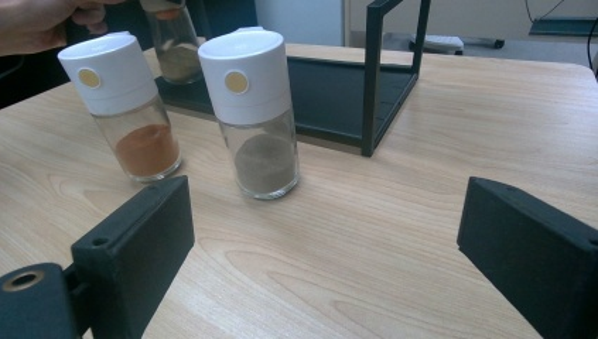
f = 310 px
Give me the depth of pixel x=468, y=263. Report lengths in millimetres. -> 208mm.
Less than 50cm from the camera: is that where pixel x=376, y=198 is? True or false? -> True.
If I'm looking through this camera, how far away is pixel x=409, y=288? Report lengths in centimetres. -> 19.8cm.
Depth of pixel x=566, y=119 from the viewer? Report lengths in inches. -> 13.0in.
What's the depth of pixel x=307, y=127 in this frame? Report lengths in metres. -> 0.343m.
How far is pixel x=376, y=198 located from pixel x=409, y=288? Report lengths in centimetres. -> 8.5cm.
